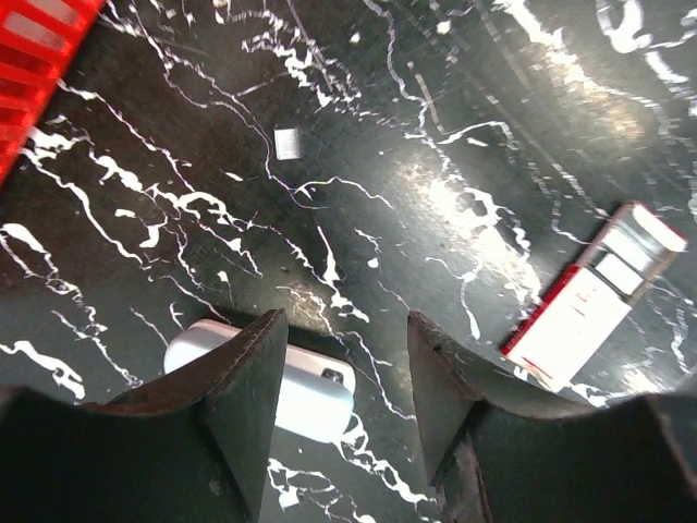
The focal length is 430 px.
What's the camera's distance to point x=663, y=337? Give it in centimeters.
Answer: 26.1 cm
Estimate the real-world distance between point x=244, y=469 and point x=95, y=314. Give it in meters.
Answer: 0.213 m
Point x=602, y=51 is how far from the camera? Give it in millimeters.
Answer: 233 mm
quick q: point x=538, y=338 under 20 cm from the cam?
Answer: no
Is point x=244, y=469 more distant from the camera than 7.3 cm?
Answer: yes
